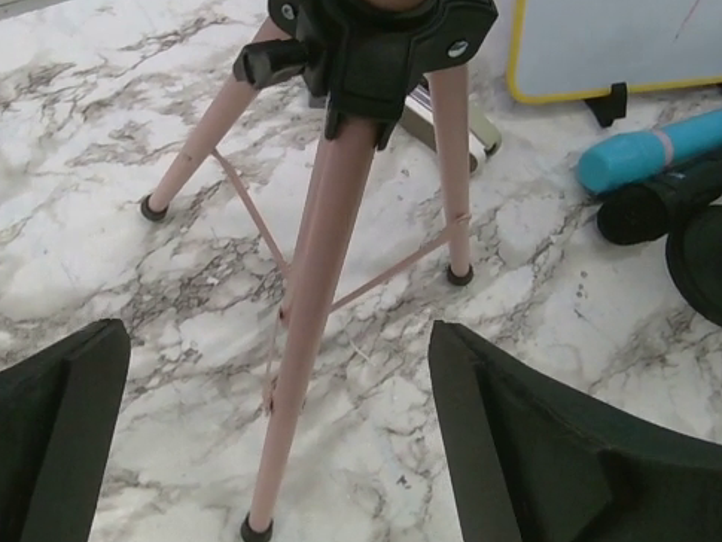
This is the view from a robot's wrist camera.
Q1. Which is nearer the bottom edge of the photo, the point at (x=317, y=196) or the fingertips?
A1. the fingertips

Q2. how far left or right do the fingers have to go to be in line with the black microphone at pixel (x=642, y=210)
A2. 271 millimetres right

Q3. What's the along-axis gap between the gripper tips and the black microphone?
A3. 239 millimetres

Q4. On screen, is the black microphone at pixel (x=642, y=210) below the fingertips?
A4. no

